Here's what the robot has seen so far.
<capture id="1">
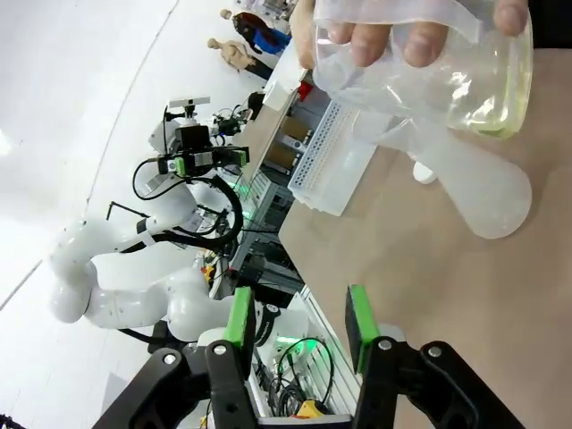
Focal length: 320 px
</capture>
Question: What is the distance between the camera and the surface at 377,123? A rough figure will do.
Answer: From the look of it, the surface at 377,123 is 1ft from the camera.

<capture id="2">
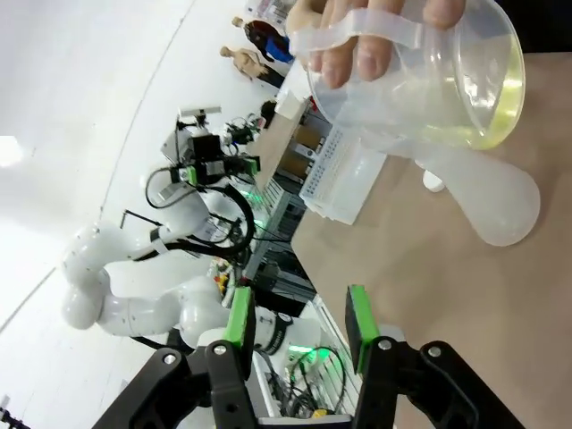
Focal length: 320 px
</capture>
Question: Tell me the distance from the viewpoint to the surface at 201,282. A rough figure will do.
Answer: The distance from the camera to the surface at 201,282 comes out to 3ft.

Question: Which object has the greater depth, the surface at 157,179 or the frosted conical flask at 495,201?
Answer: Measured from the camera, the farther of the surface at 157,179 and the frosted conical flask at 495,201 is the surface at 157,179.

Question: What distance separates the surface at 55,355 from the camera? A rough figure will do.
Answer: The range from the camera to the surface at 55,355 is 7ft.

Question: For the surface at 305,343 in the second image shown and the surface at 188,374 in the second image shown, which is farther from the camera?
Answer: Depth comparison of the surface at 305,343 in the second image shown and the surface at 188,374 in the second image shown: the farther is the surface at 305,343 in the second image shown.

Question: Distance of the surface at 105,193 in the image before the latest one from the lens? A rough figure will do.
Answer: From the look of it, the surface at 105,193 in the image before the latest one is 13ft from the camera.

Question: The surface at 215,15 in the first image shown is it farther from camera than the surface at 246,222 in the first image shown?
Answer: yes

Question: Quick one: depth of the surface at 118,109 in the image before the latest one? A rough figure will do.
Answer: The camera sees the surface at 118,109 in the image before the latest one at a depth of 12ft.

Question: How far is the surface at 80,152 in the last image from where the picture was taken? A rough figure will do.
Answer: From the look of it, the surface at 80,152 in the last image is 12ft from the camera.

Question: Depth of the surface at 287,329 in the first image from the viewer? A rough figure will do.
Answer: The surface at 287,329 in the first image appears at a camera distance of 3ft.

